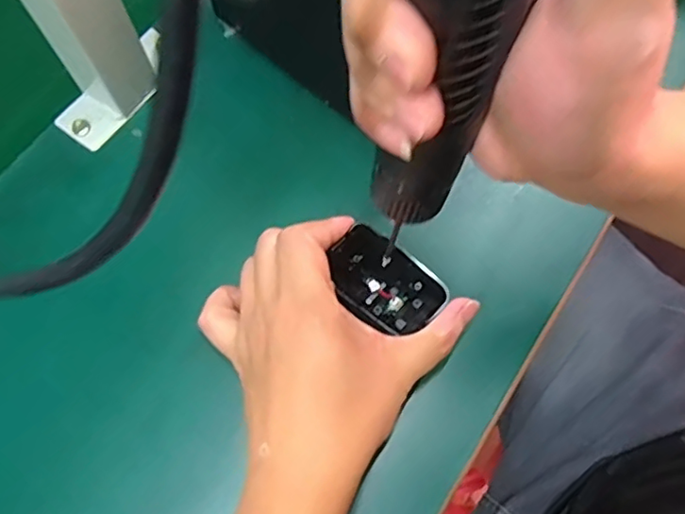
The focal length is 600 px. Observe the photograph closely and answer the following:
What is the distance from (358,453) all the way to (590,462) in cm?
25.8

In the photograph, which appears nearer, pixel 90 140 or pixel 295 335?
pixel 295 335

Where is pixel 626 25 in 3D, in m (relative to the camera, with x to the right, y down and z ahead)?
(0.069, -0.056, 0.145)

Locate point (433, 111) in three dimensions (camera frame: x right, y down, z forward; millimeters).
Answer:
(28, -44, 182)

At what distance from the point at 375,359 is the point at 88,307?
0.219 meters

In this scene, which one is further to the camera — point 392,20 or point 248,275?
point 248,275

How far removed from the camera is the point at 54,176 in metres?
0.397

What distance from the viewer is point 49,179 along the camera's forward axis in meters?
0.396

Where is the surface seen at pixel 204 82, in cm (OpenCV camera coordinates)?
(-9.8, -12.4, 42.5)

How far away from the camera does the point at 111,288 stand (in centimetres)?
41.4

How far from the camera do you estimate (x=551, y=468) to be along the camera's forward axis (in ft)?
1.521

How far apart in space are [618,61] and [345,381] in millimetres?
189

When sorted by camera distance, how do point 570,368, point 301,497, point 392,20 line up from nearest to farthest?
point 392,20 → point 301,497 → point 570,368

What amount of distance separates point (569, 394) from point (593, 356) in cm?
3.6

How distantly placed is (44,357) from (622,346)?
430 millimetres

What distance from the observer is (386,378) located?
0.303 meters

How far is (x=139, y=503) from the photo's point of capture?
1.295ft

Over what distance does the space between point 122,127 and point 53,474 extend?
231mm

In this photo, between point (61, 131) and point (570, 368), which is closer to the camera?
point (61, 131)

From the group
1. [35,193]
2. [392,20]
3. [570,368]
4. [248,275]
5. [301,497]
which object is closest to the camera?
[392,20]

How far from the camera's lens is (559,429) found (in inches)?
18.58

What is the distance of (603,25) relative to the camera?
5.77 inches

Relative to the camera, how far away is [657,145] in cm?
20.1
